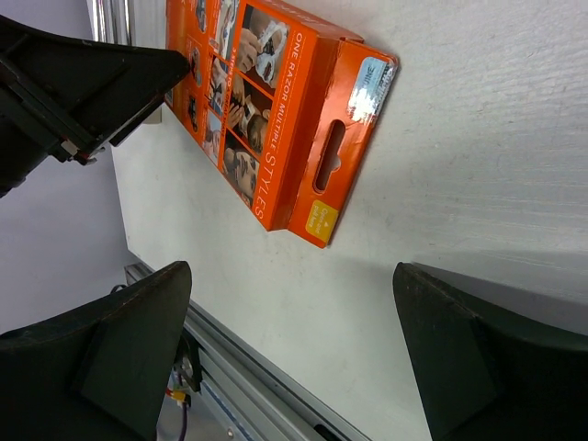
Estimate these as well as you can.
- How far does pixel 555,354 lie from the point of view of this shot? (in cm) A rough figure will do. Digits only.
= 6
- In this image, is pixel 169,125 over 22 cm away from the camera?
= yes
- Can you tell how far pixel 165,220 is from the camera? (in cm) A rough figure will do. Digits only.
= 44
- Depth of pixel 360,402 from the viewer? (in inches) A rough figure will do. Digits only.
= 7
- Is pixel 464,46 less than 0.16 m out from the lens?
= yes
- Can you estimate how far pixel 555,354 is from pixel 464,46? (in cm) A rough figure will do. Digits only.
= 10
